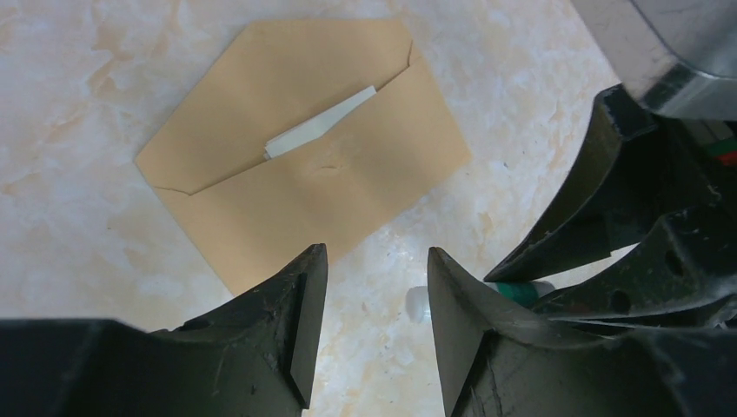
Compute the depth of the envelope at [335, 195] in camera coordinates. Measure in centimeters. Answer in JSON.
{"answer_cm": 27.9}

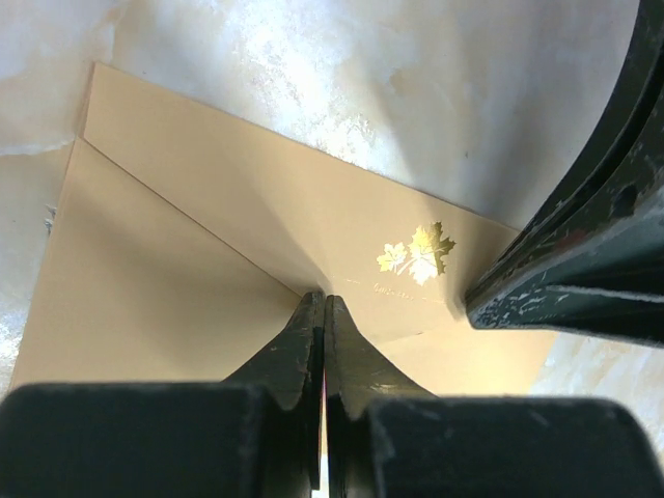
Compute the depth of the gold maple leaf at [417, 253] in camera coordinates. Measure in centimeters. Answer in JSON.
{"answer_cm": 16.5}

